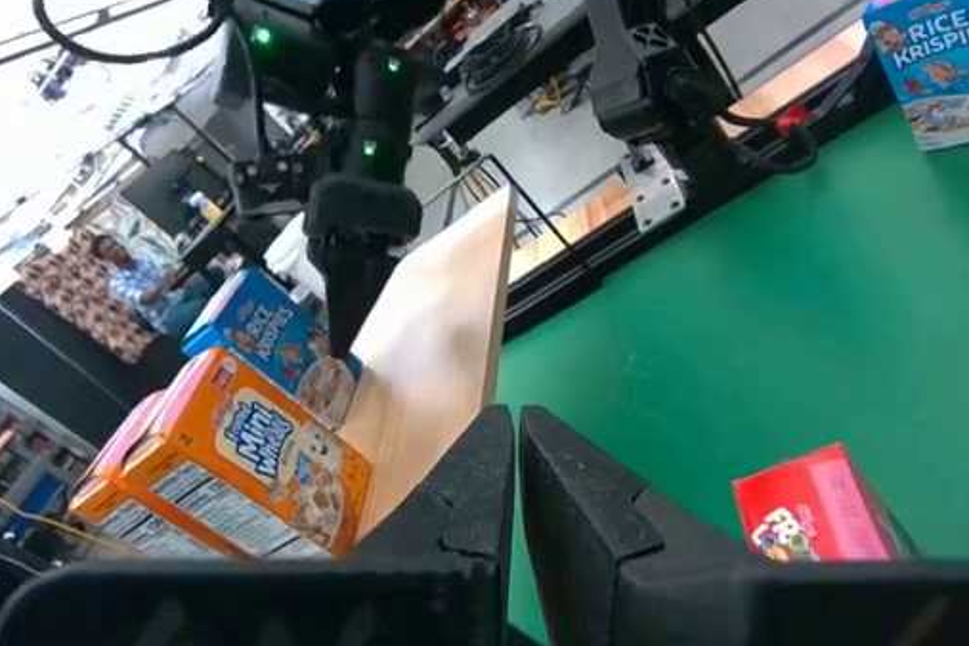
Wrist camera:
For the orange box at (237, 457) to get to the blue cereal box at (956, 23), it must be dragged across the image to the right.
To reach the red box at (817, 518), the orange box at (237, 457) would have to move horizontally in the image, toward the right.
Pushing the red box at (817, 518) to the blue cereal box at (956, 23) moves it, in depth from the camera, farther
